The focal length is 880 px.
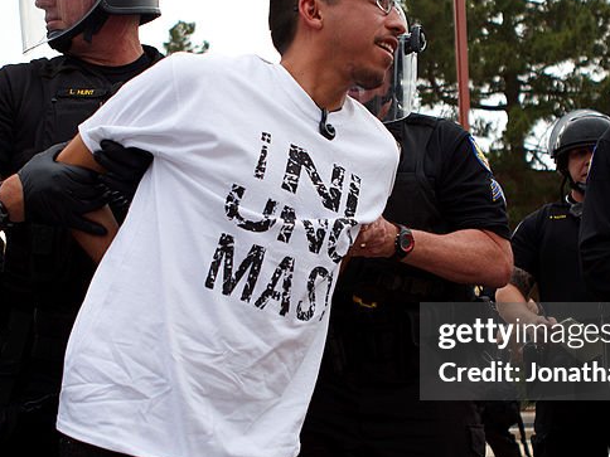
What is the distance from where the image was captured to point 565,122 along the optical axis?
17.0ft

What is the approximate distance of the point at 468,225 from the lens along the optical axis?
104 inches

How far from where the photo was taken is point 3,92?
2.24 m

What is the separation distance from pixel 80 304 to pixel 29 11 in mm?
901

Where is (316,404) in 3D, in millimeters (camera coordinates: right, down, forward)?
(33, 499, 2509)

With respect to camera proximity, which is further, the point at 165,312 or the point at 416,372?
the point at 416,372

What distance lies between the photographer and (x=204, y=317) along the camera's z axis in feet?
5.34

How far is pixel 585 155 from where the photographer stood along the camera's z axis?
196 inches

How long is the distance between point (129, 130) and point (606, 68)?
21.8m

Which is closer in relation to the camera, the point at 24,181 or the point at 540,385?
the point at 24,181

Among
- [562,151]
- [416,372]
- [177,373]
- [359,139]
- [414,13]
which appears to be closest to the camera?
[177,373]

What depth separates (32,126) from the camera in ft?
7.34

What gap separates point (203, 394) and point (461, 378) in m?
1.25

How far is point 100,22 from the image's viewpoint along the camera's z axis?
2373 mm

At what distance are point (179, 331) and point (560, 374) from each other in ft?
9.81

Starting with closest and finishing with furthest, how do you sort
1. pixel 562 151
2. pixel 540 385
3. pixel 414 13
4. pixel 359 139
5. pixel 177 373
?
pixel 177 373 < pixel 359 139 < pixel 540 385 < pixel 562 151 < pixel 414 13

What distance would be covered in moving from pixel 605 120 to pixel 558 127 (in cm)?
28

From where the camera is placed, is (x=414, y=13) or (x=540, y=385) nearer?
(x=540, y=385)

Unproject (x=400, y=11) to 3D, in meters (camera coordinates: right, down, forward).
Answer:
(0.22, -0.51, 2.08)

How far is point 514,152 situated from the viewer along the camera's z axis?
2123cm

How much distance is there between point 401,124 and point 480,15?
69.2 feet

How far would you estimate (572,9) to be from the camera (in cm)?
2236

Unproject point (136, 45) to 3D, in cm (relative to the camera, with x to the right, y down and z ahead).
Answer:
(-48, -52, 248)
